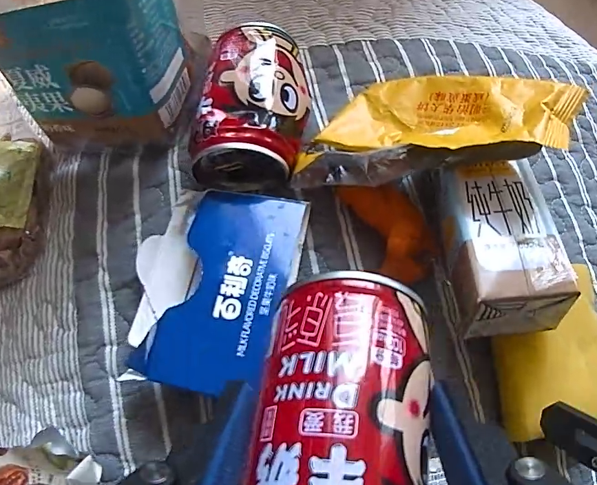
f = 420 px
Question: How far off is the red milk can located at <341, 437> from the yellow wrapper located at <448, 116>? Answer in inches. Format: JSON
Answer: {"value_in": 6.2}

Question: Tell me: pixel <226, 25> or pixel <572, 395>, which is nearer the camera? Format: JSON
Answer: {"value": "pixel <572, 395>"}

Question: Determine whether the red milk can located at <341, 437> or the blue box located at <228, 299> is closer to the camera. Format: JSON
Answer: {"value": "red milk can"}

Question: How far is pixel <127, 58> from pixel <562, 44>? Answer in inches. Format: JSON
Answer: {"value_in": 13.8}

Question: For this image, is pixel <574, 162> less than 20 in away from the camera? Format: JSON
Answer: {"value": true}

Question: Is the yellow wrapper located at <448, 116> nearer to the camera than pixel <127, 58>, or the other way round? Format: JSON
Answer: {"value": "pixel <127, 58>"}

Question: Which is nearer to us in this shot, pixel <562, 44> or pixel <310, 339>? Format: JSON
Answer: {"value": "pixel <310, 339>"}

